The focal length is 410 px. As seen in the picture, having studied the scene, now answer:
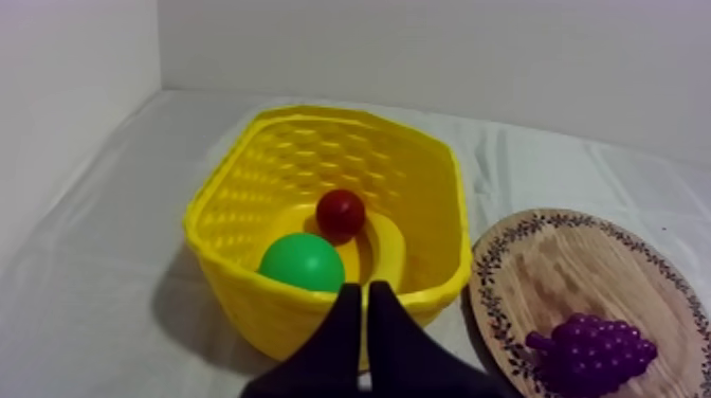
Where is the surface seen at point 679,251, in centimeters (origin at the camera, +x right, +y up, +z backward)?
(45.3, -6.8, -43.5)

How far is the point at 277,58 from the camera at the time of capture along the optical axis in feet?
2.050

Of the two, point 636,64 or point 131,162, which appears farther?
point 636,64

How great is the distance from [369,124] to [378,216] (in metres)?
0.091

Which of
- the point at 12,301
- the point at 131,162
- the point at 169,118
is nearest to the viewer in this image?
the point at 12,301

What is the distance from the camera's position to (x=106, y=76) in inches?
18.13

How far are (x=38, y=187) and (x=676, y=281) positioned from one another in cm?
76.2

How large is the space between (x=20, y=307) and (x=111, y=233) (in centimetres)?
12.6

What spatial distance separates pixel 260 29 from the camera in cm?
59.6

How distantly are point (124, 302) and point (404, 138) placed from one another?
0.980ft

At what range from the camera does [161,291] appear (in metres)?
0.322

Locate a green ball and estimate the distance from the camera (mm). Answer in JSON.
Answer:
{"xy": [303, 264], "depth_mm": 293}

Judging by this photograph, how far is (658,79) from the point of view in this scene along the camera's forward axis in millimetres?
614

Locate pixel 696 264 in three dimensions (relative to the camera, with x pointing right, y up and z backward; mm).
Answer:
(471, -85, -414)

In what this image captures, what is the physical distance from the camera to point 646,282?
0.388 metres

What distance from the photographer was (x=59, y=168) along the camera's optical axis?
0.387m

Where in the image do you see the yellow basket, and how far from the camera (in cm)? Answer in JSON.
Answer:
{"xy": [228, 201], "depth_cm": 30.5}

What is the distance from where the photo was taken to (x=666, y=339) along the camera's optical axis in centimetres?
32.0

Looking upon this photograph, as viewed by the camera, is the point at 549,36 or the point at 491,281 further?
the point at 549,36
